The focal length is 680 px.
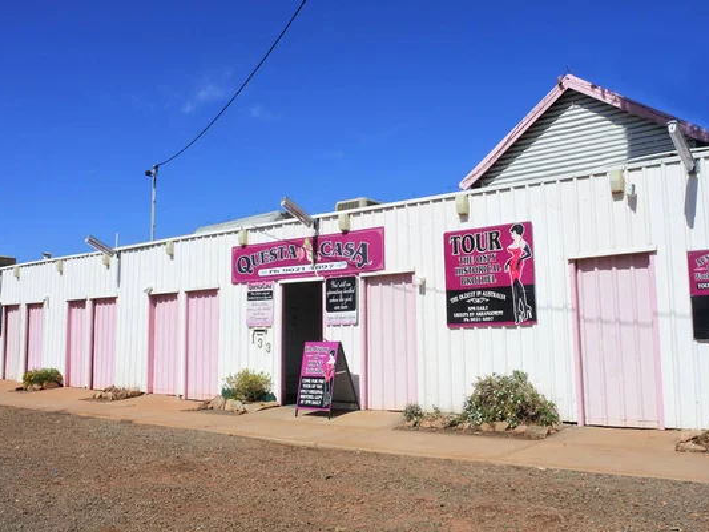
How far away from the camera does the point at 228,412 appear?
13.4 m

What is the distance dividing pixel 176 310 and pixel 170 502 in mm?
10286

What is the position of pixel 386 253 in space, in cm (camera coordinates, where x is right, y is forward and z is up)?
(59, 1247, 23)

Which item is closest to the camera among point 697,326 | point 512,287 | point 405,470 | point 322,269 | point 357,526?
point 357,526

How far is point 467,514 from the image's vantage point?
5.72 m

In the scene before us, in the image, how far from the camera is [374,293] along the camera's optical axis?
12721 mm

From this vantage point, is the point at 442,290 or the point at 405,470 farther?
the point at 442,290

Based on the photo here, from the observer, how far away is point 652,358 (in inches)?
377

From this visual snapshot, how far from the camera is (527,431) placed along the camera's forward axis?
31.4 ft

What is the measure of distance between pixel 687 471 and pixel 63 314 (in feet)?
56.8

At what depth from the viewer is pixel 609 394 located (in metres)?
9.94

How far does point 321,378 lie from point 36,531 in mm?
7226

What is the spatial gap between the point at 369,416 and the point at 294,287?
158 inches

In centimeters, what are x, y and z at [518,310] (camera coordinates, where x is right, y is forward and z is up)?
(262, 1077, -71)

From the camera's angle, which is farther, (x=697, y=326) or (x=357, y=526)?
(x=697, y=326)

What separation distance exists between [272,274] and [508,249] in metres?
5.27

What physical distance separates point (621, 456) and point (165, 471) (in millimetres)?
5319

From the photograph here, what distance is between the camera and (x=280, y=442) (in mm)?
9897

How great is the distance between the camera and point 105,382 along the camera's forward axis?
18074 millimetres

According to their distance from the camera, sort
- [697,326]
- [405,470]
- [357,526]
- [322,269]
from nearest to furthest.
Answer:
[357,526]
[405,470]
[697,326]
[322,269]

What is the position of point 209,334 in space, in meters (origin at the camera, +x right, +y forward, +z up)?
(-3.27, 15.34, -1.54)

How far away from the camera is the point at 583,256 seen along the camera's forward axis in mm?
10191

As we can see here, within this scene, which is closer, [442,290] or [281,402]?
[442,290]
